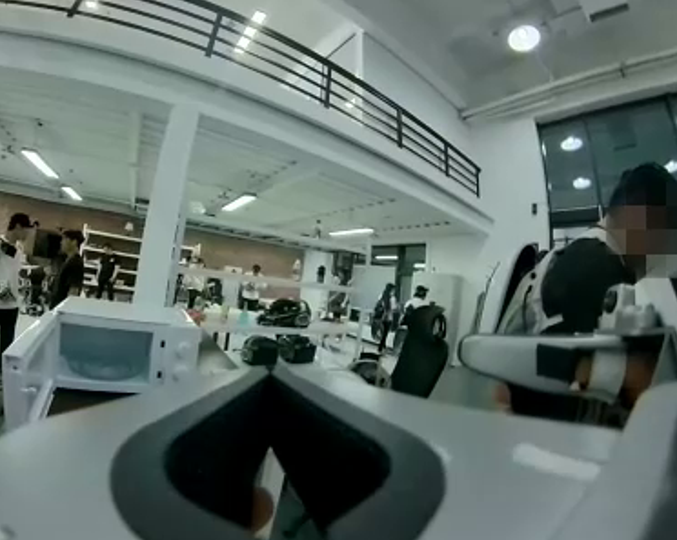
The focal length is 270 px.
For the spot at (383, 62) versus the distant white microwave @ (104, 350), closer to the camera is the distant white microwave @ (104, 350).
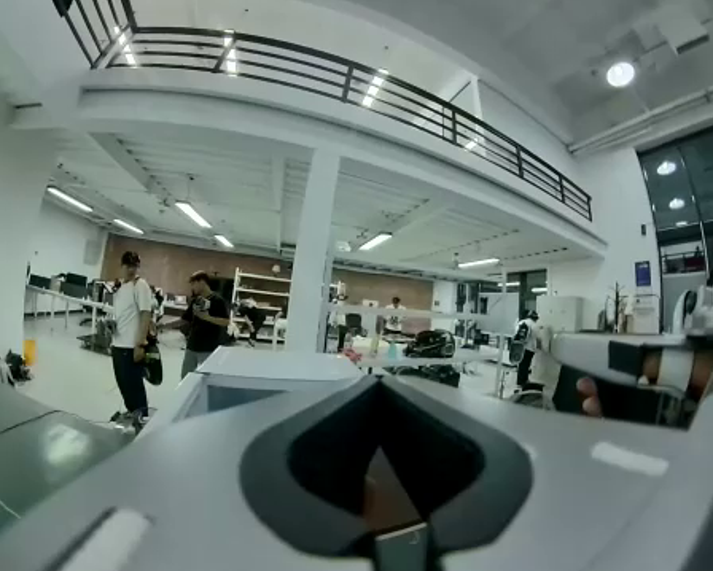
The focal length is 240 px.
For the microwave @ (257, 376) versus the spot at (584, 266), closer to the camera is the microwave @ (257, 376).
